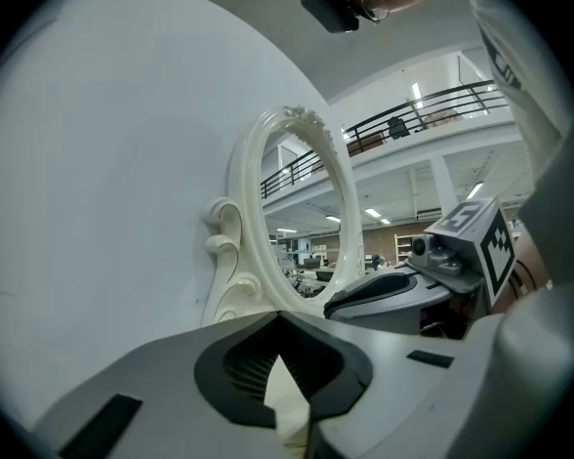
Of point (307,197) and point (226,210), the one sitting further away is point (307,197).
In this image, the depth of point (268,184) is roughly 480.4 cm.
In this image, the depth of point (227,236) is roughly 23.2 cm.
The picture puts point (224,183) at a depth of 27.6 cm.
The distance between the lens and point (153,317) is 15.5 cm.
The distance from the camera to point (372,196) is 365.3 cm.
